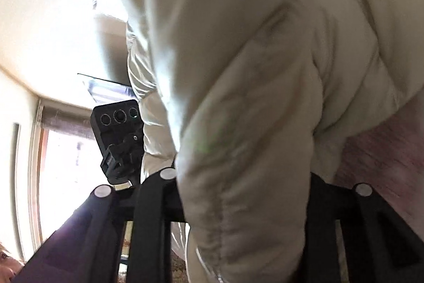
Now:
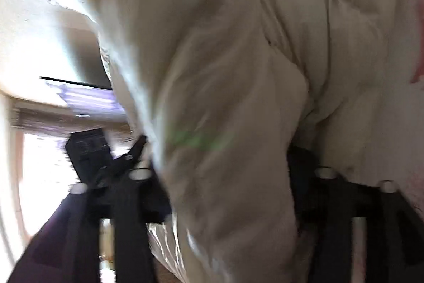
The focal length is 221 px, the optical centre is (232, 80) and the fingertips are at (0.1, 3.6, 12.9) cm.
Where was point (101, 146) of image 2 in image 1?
[130, 117]
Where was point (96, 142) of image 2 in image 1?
[123, 115]
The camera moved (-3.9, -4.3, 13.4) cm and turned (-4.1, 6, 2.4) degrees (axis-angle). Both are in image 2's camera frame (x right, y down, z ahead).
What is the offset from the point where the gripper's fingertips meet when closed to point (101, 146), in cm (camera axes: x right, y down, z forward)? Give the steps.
Match in image 1: (130, 117)
Lens distortion: too large to triangulate
Depth by eye: about 27.1 cm
Right of the camera: about -19.1 cm
Down from the camera: about 9.7 cm
Offset = (right, down, depth) - fingertips = (-19.1, 9.7, 27.1) - (0.1, 3.6, 12.9) = (-19.2, 6.1, 14.2) cm
Is that point where the fingertips would close? no
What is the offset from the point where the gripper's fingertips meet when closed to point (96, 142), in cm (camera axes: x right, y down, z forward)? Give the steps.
Match in image 1: (123, 115)
Lens distortion: too large to triangulate
Depth by eye: about 26.5 cm
Right of the camera: about -19.7 cm
Down from the camera: about 9.1 cm
Offset = (right, down, depth) - fingertips = (-19.7, 9.1, 26.5) - (0.1, 3.6, 12.9) = (-19.8, 5.5, 13.6) cm
Is that point where the fingertips would close? no
